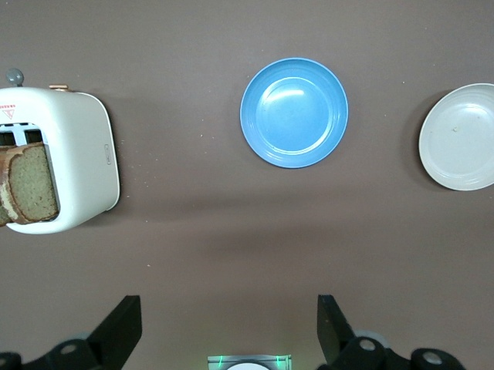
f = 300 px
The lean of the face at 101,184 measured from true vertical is 0 deg.
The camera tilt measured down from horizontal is 78 deg.
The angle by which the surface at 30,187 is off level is 89 deg.
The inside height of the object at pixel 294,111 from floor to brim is 0.014 meters.
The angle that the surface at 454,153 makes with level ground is 1 deg.
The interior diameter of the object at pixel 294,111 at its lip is 0.185 meters.
